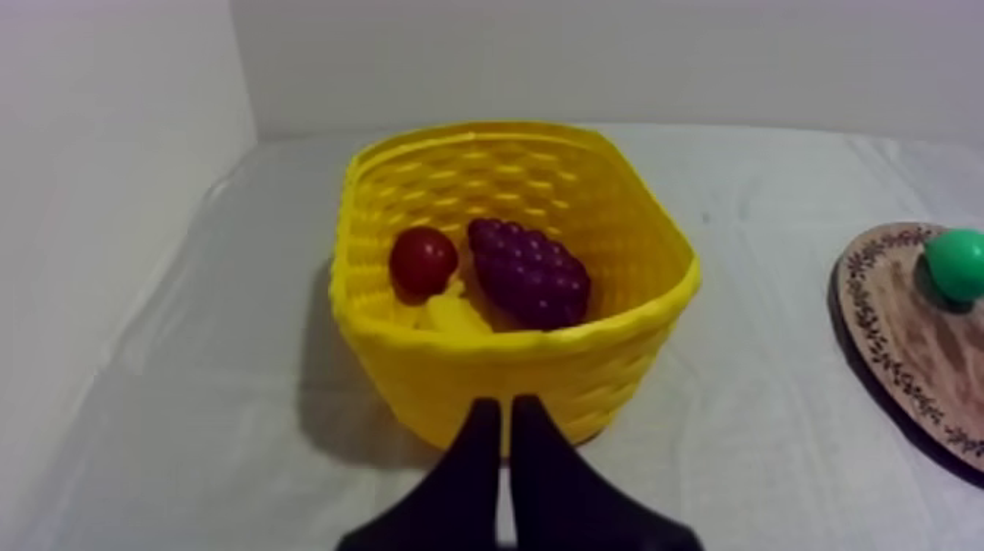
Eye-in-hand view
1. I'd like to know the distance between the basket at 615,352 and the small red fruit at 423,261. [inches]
Approx. 8 inches.
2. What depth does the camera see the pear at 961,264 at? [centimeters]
Approx. 36 centimeters.
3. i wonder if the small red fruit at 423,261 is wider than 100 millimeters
No.
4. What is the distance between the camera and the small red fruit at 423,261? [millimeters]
Approx. 413 millimeters.
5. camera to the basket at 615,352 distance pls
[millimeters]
Approx. 259 millimeters.
